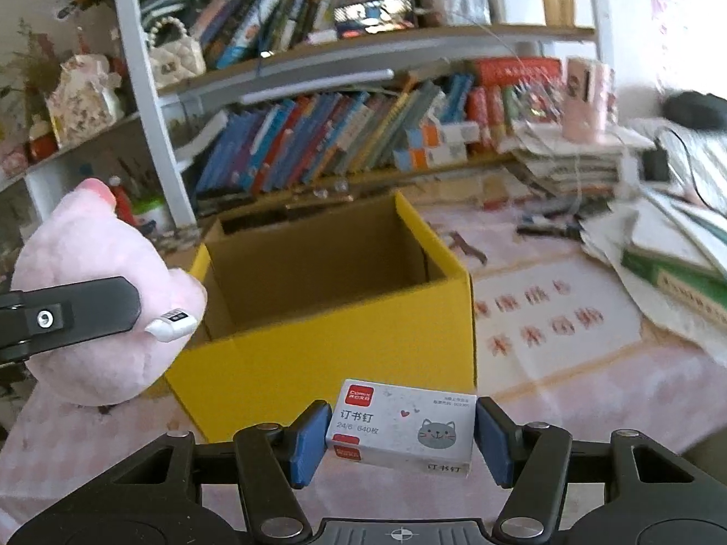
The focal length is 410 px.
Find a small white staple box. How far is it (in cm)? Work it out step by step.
Pixel: (403, 427)
Edge pixels: (332, 419), (474, 437)
Size in pixels = sqrt((474 - 332)^2 + (437 - 419)^2) = 143 px
True size: about 4.5 cm
Distance = focal length * true size / size in pixels = 410 * 4.5 / 143 = 12.9 cm
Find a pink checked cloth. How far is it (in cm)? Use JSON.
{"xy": [567, 336], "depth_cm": 38.7}
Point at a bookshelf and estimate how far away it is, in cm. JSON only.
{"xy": [348, 111], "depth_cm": 76.2}
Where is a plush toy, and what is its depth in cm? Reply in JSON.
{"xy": [100, 242], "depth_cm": 11.0}
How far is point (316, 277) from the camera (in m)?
0.479
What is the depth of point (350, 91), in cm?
74.1
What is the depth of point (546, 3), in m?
0.652
